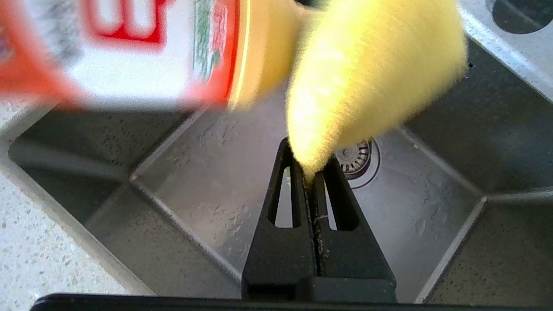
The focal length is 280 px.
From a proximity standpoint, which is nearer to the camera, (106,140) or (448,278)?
(106,140)

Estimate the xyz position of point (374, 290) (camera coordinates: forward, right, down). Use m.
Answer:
(0.066, 0.023, 0.032)

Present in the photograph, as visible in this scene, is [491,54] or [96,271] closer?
[96,271]

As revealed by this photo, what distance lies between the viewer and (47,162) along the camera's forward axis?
27.0 cm

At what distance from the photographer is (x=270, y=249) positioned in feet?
0.25

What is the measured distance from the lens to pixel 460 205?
487 mm

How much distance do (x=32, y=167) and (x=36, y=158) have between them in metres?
0.01

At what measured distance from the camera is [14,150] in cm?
23.8

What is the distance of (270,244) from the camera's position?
0.256 feet

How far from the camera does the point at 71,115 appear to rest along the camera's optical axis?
0.899ft

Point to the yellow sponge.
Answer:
(367, 73)

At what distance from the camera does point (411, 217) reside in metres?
0.48

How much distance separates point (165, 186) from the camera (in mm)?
435

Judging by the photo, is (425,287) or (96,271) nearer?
(96,271)

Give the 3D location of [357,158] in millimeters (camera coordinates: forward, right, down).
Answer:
(497, 143, 5)

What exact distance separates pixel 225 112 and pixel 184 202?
0.532 ft

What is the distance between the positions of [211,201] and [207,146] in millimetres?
91

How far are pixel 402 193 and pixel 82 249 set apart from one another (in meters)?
0.46

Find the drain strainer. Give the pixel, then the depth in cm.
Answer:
(357,158), 49.7 cm
